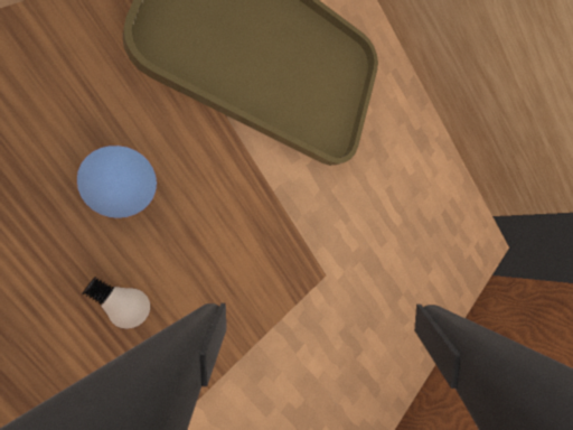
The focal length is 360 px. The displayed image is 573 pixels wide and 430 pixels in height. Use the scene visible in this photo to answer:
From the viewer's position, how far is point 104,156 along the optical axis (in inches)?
10.31

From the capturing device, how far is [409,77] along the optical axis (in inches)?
19.51

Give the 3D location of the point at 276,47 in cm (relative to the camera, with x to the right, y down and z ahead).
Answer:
(-1.0, -18.2, 39.1)

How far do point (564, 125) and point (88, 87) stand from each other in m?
0.603

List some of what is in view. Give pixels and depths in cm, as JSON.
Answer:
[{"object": "bulb", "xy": [120, 302], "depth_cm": 28.1}, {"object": "tray", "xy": [262, 66], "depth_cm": 38.1}, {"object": "ball", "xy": [116, 181], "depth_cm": 25.9}]

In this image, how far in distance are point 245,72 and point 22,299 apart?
28.2 cm

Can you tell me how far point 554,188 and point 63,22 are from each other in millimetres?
692

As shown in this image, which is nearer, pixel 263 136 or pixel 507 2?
pixel 263 136

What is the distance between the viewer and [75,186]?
295 mm

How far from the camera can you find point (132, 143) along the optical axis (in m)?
0.318

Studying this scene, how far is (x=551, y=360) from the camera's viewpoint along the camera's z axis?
3.17 inches

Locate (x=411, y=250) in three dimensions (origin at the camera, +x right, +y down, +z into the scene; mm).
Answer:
(167, 47, 481)

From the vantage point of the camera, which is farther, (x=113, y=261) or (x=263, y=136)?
(x=263, y=136)

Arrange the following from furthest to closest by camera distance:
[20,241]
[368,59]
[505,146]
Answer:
1. [505,146]
2. [368,59]
3. [20,241]

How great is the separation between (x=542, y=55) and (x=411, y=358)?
1.436 feet

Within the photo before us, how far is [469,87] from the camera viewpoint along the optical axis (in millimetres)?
572

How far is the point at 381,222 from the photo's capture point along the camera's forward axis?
45.7 cm

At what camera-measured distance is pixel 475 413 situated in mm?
86
